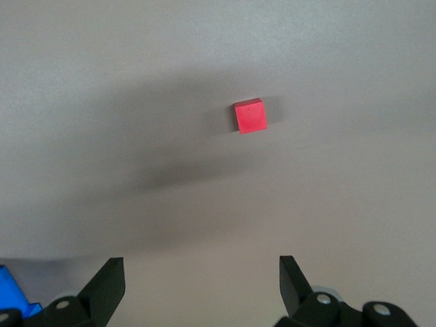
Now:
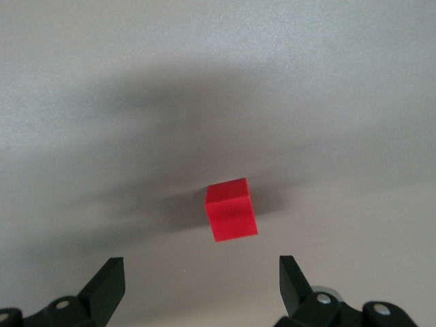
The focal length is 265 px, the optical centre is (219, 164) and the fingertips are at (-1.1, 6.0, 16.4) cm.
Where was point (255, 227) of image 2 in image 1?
[265, 124]
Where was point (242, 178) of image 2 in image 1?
[257, 98]
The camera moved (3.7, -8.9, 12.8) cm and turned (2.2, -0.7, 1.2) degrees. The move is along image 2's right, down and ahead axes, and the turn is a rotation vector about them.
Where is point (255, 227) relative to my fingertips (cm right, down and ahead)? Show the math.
Match in image 1: (265, 124)
Lens distortion: small
With the camera's turn undone = (265, 124) rotated by (-2.2, 0.7, -1.2) degrees = (267, 133)
Parallax in y = 133 - 227 = -94 px
Pixels from centre = 133 - 164 = -31 px
Depth = (focal length × move down - pixels from centre × move ahead) / parallax = (265 × (-8.9) - (-31) × 12.8) / (-94) = (-2358.5 - (-396.8)) / (-94) = -1961.7 / (-94) = 20.9 cm
Right of the camera = (x - centre x) × depth / focal length = (255 - 219) × 20.9 / 265 = 2.8 cm
Down from the camera = (y - centre y) × depth / focal length = (227 - 164) × 20.9 / 265 = 5.0 cm
From the fingertips = (right, down, depth) - fingertips = (2.8, 5.0, 20.9) - (-1.1, 6.0, 16.4) = (3.9, -1.0, 4.5) cm
Between the fingers? no
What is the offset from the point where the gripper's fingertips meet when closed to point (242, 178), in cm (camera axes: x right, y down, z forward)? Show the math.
Match in image 1: (257, 98)
Lens distortion: small
With the camera's turn undone = (257, 98) rotated by (-2.2, 0.7, -1.2) degrees = (259, 108)
Parallax in y = 108 - 178 = -70 px
Pixels from centre = 108 - 164 = -56 px
Depth = (focal length × move down - pixels from centre × move ahead) / parallax = (265 × (-8.9) - (-56) × 12.8) / (-70) = (-2358.5 - (-716.8)) / (-70) = -1641.7 / (-70) = 23.5 cm
Right of the camera = (x - centre x) × depth / focal length = (242 - 219) × 23.5 / 265 = 2.0 cm
Down from the camera = (y - centre y) × depth / focal length = (178 - 164) × 23.5 / 265 = 1.2 cm
From the fingertips = (right, down, depth) - fingertips = (2.0, 1.2, 23.5) - (-1.1, 6.0, 16.4) = (3.1, -4.8, 7.1) cm
Between the fingers? no
